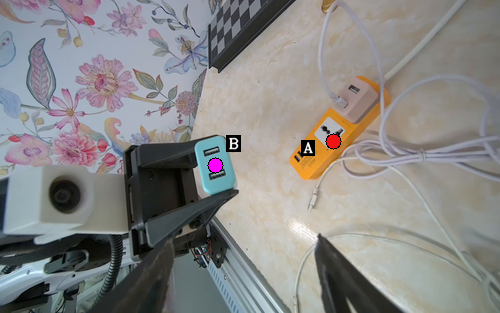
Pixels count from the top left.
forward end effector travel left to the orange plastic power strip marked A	17.5 cm
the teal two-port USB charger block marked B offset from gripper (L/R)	left by 2.2 cm
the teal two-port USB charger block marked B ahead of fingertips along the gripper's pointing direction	4.6 cm
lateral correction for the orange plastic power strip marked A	right by 12.9 cm
